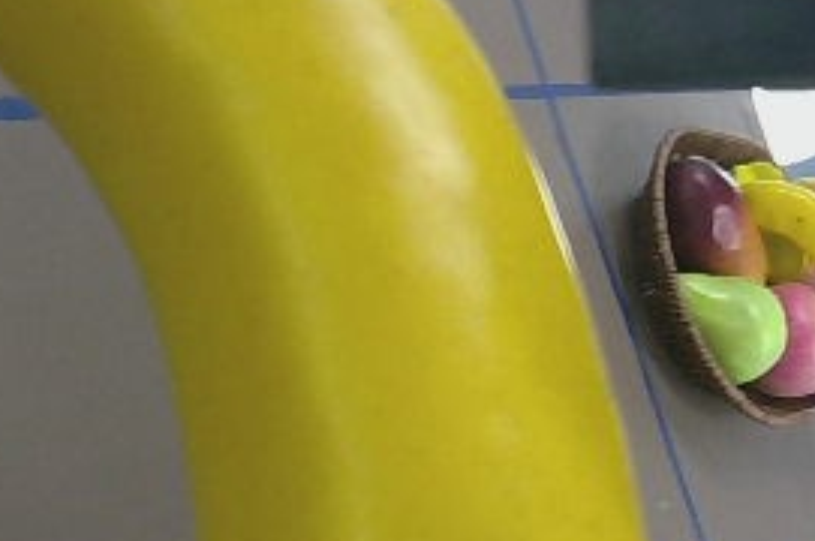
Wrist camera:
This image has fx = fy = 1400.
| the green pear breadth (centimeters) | 6.1 |
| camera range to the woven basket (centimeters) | 95.8 |
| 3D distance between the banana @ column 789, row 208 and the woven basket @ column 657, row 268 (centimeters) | 15.0 |
